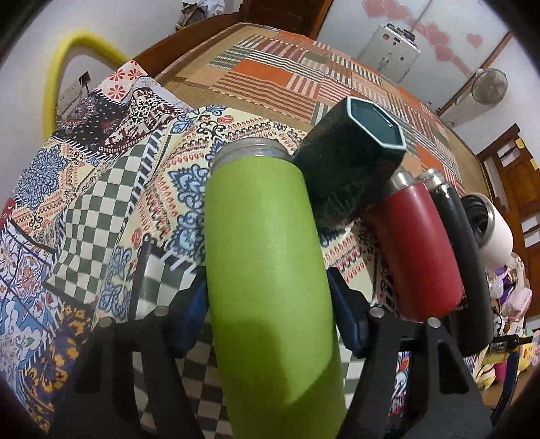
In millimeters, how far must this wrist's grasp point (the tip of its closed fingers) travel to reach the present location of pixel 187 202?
76

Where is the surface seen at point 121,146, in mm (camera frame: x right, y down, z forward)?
(-227, -108, 243)

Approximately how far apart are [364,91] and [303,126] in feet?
1.415

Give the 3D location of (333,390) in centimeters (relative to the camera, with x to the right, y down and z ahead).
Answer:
(2.8, 7.8, 6.5)

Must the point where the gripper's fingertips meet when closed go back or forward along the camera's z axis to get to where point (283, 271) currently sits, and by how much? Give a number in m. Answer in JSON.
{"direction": "back", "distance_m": 0.047}

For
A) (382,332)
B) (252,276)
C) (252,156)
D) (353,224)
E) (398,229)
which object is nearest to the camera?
(382,332)

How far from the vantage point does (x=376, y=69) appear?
1110 millimetres

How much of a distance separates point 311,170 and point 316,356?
0.332ft

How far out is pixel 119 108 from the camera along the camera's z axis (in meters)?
0.284

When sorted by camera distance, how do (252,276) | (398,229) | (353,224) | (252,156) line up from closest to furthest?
(252,276)
(252,156)
(398,229)
(353,224)

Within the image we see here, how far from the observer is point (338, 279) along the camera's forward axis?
0.330 ft

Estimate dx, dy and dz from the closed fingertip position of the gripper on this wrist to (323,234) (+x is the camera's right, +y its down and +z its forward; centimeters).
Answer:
(4.2, -2.1, 2.9)

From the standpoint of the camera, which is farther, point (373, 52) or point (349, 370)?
point (373, 52)

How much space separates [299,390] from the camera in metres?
0.061

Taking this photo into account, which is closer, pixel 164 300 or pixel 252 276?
pixel 252 276

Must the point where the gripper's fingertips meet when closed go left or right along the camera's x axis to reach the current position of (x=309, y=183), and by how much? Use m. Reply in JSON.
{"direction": "right", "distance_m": 0.025}

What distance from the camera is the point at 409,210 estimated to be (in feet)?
0.409

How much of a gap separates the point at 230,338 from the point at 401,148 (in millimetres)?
126

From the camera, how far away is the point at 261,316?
0.074 meters

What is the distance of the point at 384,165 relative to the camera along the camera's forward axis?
0.325 ft

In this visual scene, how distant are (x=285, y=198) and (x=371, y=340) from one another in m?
0.074

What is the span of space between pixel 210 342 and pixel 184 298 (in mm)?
52

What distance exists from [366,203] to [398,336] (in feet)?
0.306

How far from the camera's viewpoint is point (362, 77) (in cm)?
70.3

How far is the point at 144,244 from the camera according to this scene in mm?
111

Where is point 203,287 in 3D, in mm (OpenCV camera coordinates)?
(-33, 35, 94)

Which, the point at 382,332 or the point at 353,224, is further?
the point at 353,224
